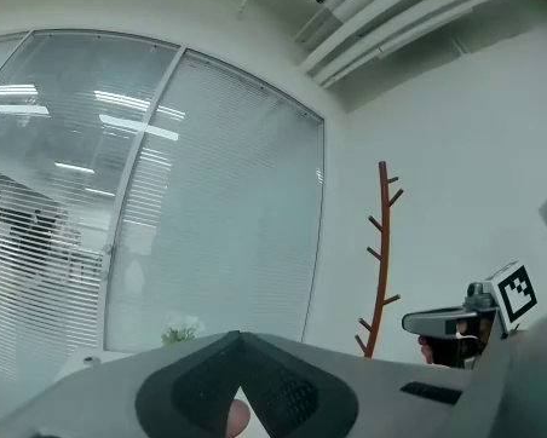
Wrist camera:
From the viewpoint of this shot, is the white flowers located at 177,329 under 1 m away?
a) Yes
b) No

a

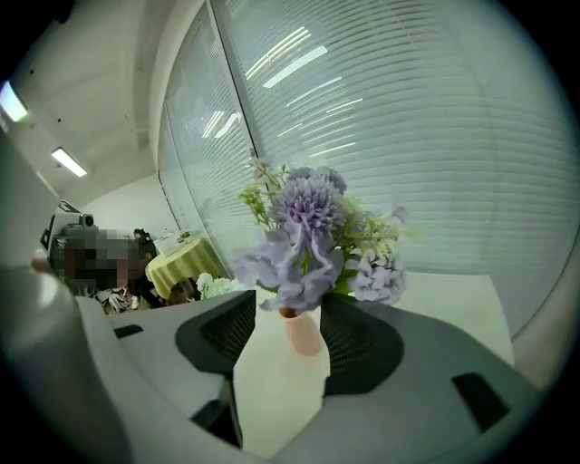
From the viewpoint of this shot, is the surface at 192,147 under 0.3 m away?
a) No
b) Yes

a

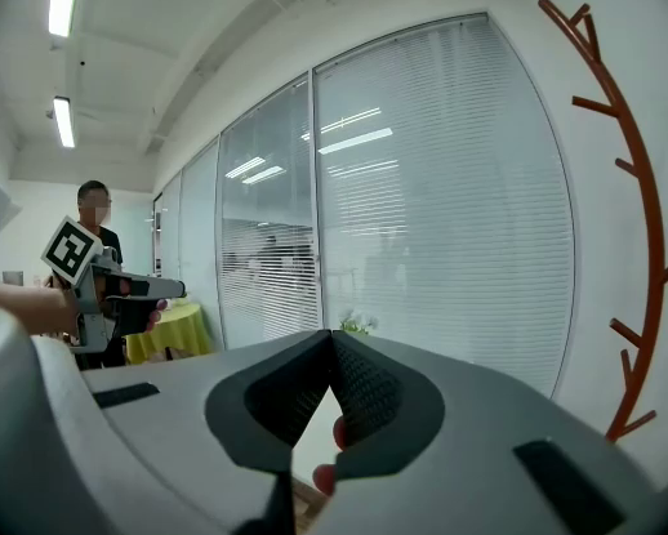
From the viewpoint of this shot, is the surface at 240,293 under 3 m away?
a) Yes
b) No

a

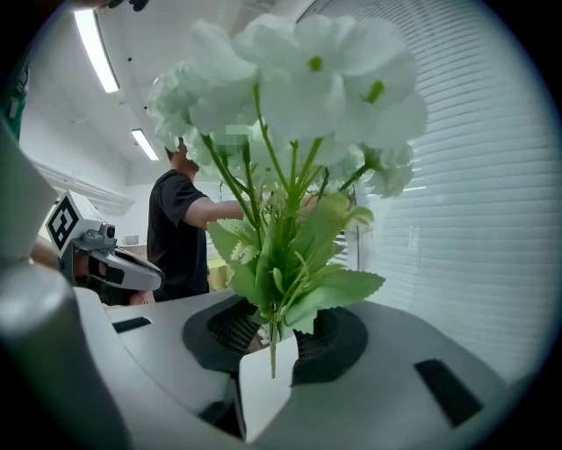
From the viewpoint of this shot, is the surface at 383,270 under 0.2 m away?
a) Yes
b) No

b

